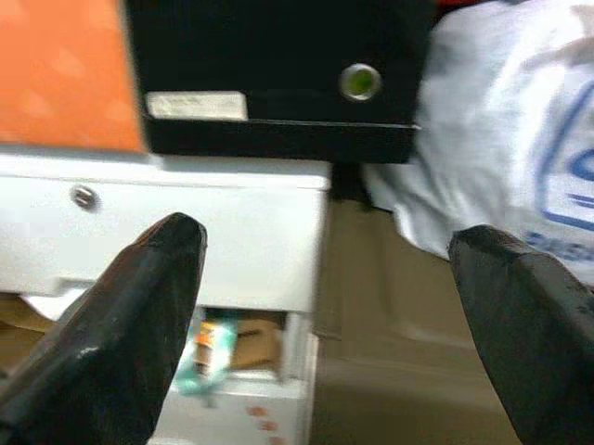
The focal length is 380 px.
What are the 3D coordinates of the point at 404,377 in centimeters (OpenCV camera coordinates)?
(5.5, 8.0, 19.2)

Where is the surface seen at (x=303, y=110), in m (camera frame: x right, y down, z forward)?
(0.006, -0.082, 0.281)

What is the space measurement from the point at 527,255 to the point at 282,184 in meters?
0.27

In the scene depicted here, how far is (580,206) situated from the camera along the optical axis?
265mm

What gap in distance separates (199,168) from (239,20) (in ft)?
0.42

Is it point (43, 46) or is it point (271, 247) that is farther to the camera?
point (271, 247)

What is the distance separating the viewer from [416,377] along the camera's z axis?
0.19 metres

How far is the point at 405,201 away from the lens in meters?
0.34

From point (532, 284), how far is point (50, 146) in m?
0.36

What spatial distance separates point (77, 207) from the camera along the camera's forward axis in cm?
35.5

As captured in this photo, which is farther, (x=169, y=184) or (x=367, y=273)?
(x=169, y=184)

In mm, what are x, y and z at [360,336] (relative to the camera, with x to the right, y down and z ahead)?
(36, 63, 207)

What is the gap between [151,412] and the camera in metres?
0.07

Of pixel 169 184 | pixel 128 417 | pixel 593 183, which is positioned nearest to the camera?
pixel 128 417

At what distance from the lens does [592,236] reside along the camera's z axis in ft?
0.88

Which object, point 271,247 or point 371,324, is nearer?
point 371,324

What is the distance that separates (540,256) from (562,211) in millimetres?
239

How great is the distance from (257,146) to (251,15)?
0.307 feet

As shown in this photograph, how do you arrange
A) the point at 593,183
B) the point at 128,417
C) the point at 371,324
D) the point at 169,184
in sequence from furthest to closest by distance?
the point at 169,184
the point at 593,183
the point at 371,324
the point at 128,417

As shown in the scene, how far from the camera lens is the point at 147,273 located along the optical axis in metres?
0.07

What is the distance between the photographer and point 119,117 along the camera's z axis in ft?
0.98

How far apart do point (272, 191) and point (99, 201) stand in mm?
162

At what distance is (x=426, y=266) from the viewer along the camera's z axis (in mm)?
293
